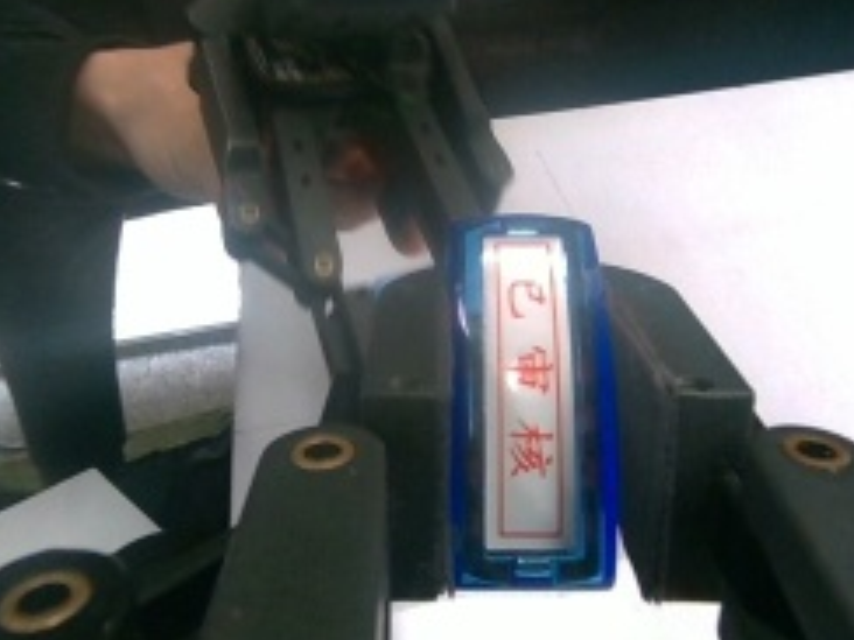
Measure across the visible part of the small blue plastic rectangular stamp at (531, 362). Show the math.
Real size ~ 4.5 cm
Edges: (530, 218), (535, 585)
Apparent size = sqrt((535 - 530)**2 + (585 - 218)**2) = 367 px
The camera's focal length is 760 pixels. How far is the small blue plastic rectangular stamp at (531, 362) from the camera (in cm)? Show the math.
Distance = focal length * real size / apparent size = 760 * 4.5 / 367 = 9.3 cm
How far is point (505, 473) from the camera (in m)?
0.09
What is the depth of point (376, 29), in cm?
19.4
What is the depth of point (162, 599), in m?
0.06
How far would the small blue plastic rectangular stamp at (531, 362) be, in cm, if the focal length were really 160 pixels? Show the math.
Distance = focal length * real size / apparent size = 160 * 4.5 / 367 = 2.0 cm
